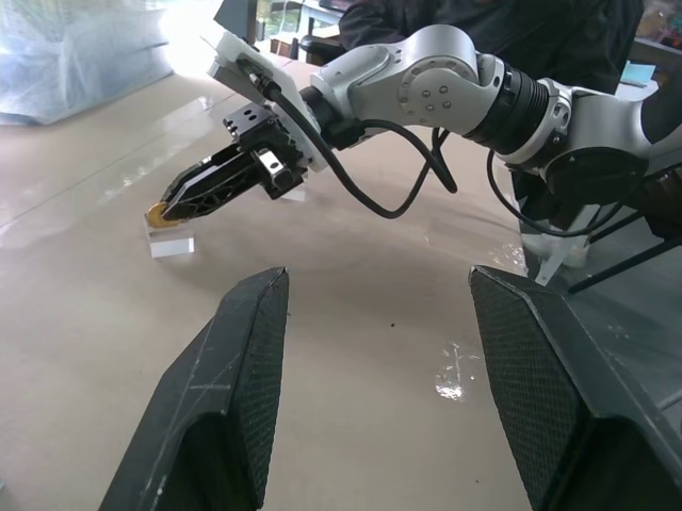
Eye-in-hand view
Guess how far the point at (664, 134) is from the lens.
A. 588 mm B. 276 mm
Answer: B.
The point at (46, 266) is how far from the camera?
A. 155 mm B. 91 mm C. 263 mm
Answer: C.
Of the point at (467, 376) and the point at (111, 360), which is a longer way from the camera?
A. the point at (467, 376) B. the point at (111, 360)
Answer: A.
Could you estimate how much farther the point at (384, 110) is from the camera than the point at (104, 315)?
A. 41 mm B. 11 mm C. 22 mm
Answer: A.
